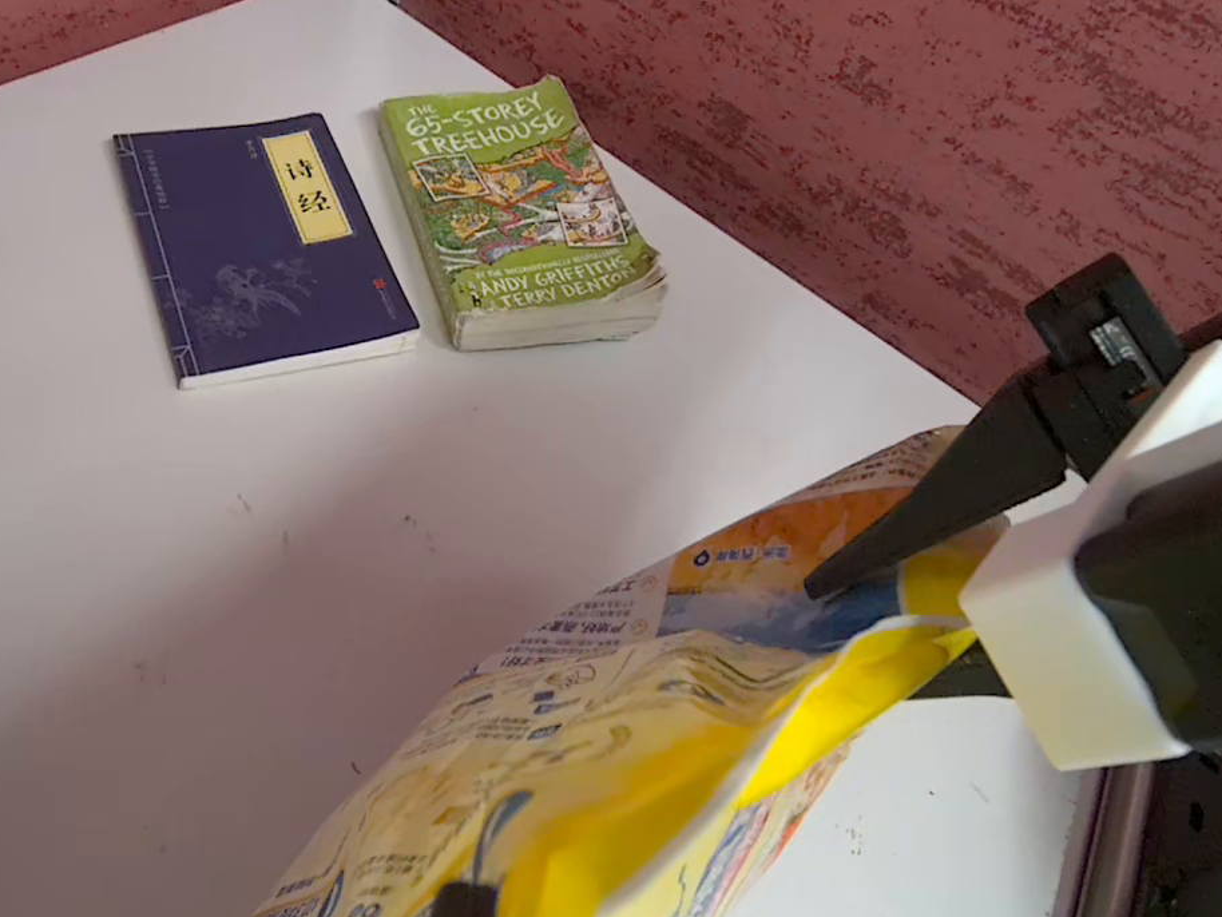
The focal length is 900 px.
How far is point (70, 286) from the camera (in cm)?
47.8
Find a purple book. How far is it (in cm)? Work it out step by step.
Location: (268, 264)
Opposite edges: (149, 270), (367, 216)
Size in the image = sqrt((367 - 149)**2 + (270 - 216)**2) = 225 px
True size ~ 12.8 cm
Distance = focal length * true size / size in the image = 900 * 12.8 / 225 = 51.2 cm
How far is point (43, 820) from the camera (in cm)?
32.8
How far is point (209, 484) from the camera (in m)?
0.427
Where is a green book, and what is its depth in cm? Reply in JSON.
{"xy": [544, 269], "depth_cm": 53.0}
